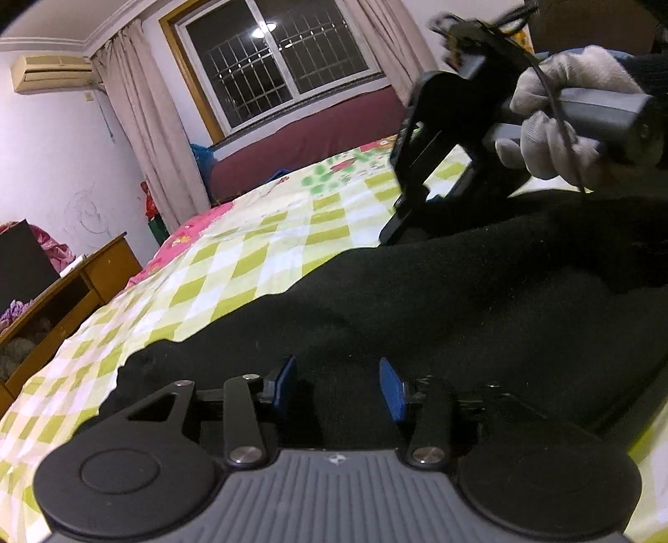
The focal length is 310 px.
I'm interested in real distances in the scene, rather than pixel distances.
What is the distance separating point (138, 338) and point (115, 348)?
62mm

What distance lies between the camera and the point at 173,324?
334mm

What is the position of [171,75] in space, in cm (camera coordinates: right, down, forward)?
(-135.1, -173.3, 184.2)

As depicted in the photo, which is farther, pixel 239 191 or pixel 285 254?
pixel 239 191

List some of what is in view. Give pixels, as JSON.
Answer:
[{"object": "black pants", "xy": [479, 301]}, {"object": "wooden cabinet", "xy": [62, 301]}, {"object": "barred window", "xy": [275, 67]}, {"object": "air conditioner", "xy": [50, 70]}]

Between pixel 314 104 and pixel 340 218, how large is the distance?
200.3 centimetres

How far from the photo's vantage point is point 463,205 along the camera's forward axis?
0.711 feet

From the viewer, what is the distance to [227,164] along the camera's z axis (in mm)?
2079

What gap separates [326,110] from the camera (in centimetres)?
193.9

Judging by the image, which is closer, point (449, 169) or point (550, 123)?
point (550, 123)

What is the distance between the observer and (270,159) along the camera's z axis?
2035 millimetres

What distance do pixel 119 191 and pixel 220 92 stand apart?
1144mm

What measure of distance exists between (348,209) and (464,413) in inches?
16.38

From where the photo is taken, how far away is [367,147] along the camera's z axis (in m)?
1.076

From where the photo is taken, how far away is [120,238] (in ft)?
4.193

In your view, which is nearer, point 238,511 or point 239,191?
point 238,511

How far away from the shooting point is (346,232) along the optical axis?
14.72 inches

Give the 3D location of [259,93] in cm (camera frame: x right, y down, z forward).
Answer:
(-62.1, -156.6, 211.4)
